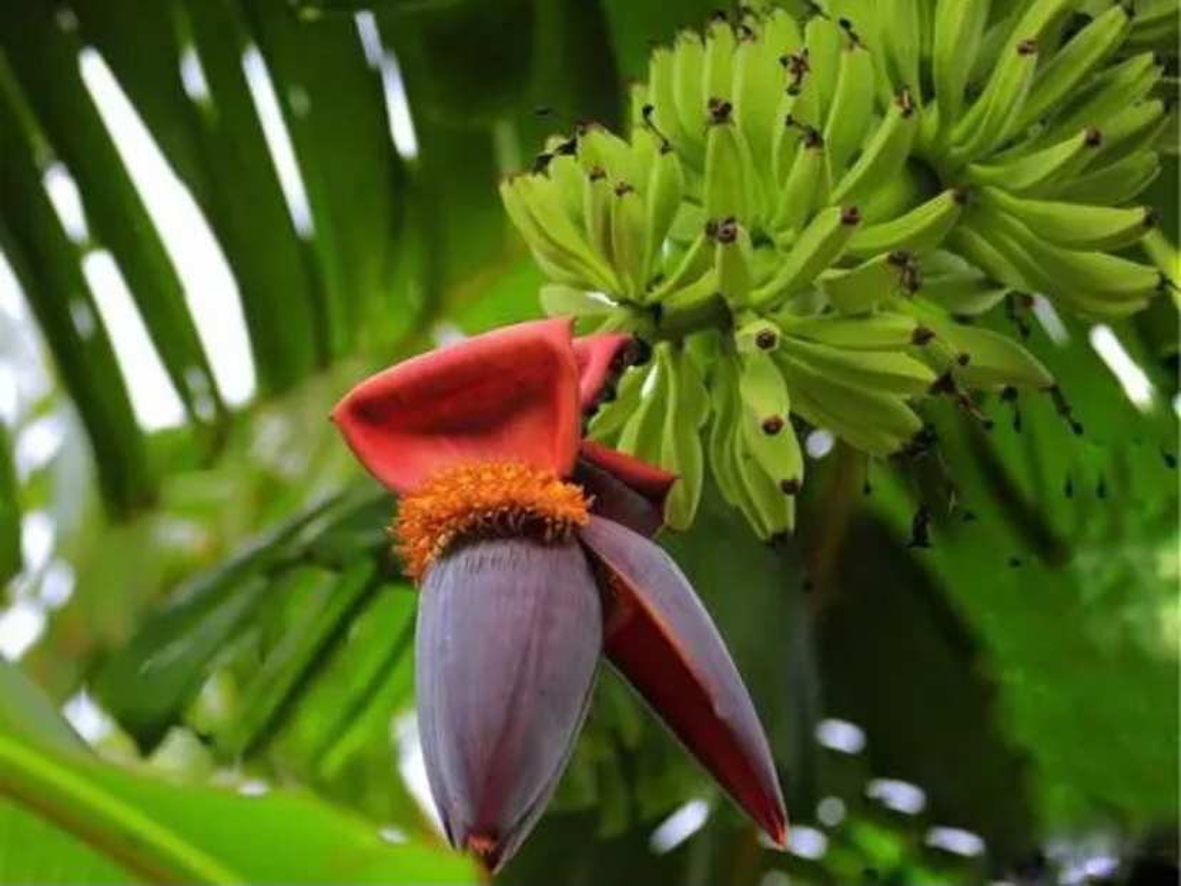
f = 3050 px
For my lab report, what is the width of the green banana at column 1070, row 268?
=> 3 centimetres
length the orange stamen cluster please
[A] 9 centimetres
[B] 4 centimetres
[C] 2 centimetres
=> A
Tell me the actual length of the green banana at column 1070, row 268.
[A] 12 centimetres
[B] 22 centimetres
=> A
checking depth order, the red flower petal curl at column 469, row 407 or the green banana at column 1070, row 268 nearer the camera?
[A] the green banana
[B] the red flower petal curl
=> B
Need depth of the orange stamen cluster from the camera.
[A] 248 centimetres
[B] 147 centimetres
=> B
